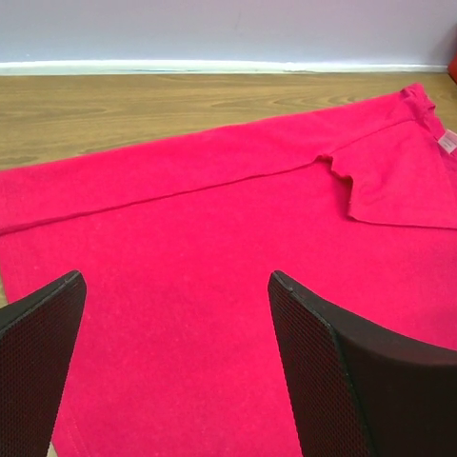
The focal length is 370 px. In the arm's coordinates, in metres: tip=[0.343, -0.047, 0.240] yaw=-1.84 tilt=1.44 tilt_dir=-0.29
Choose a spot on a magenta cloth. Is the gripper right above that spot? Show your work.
Magenta cloth: pixel (347, 199)
Going straight down, the gripper lands at: (149, 384)
Offset right in the image ~ 0.237 m
Offset up in the image ~ 0.225 m
Image right, in the arm's axes = (cos(yaw), sin(yaw)) = (cos(-1.84), sin(-1.84)) = (-0.266, -0.964)
Image up, in the arm's axes = (-sin(yaw), cos(yaw)) = (0.964, -0.266)
Move = offset right * image right + offset up * image up = 0.237 * (-0.266, -0.964) + 0.225 * (0.964, -0.266) = (0.154, -0.288) m
Target = tip + move = (0.343, -0.047) + (0.154, -0.288) = (0.497, -0.335) m
Length of the move = sqrt(0.154**2 + (-0.288)**2) = 0.327 m
Lined up (within 0.02 m)? 0.327 >= 0.02, so no
